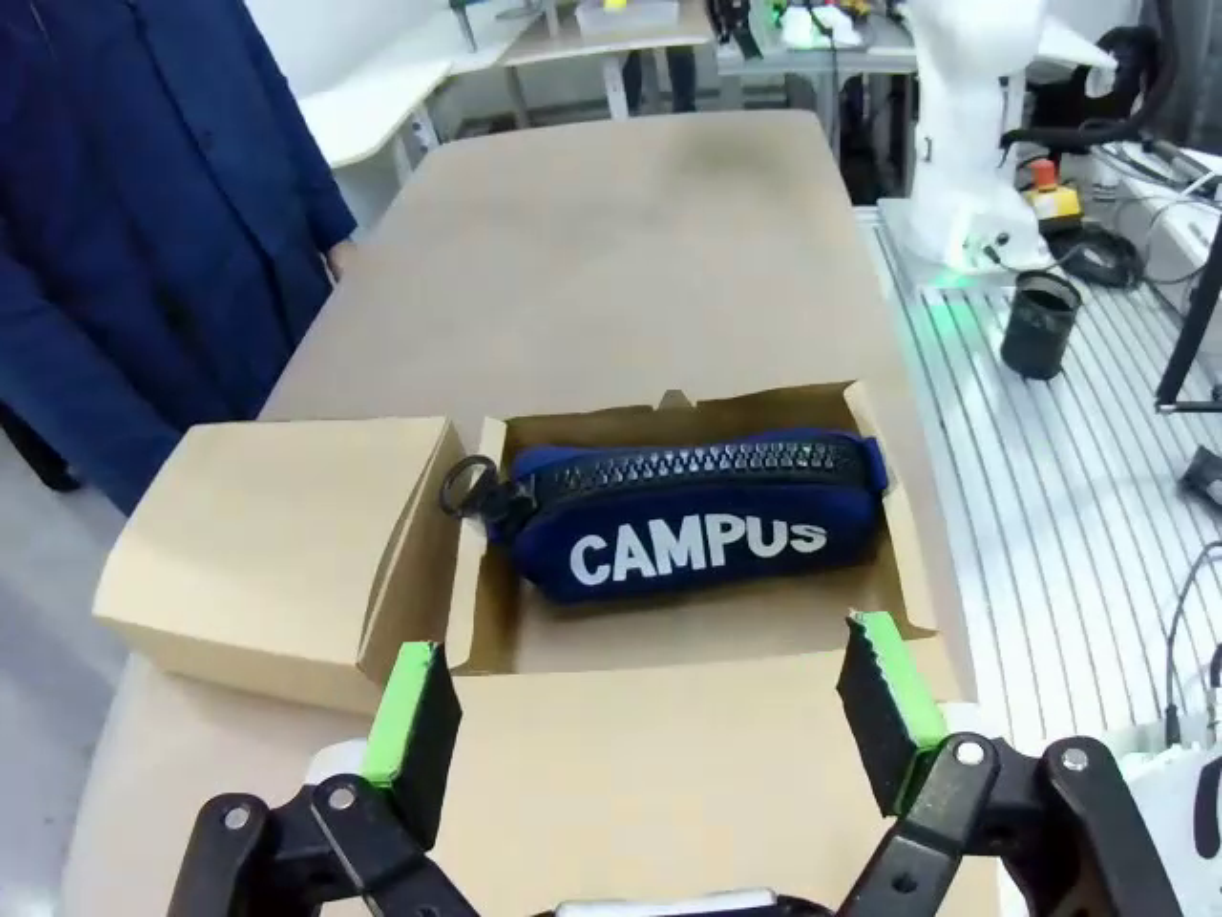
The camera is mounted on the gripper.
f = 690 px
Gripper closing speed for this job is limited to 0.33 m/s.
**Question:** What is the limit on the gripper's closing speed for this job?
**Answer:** 0.33 m/s

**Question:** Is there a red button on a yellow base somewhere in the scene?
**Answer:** Yes, at the upper right.

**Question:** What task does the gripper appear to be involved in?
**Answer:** Packing an item into a box

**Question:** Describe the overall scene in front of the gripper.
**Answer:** A two-fingered gripper with bright green strips faces an open cardboard box on a tan table, with a navy zippered case marked CAMPUS inside it. A closed cardboard box sits to the left, near a person in dark blue clothing. A white robot-like machine base, a black mesh cup and a ridged metal surface are on the right, with more work tables in the background.

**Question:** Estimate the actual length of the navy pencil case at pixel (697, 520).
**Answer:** 21.4 cm.

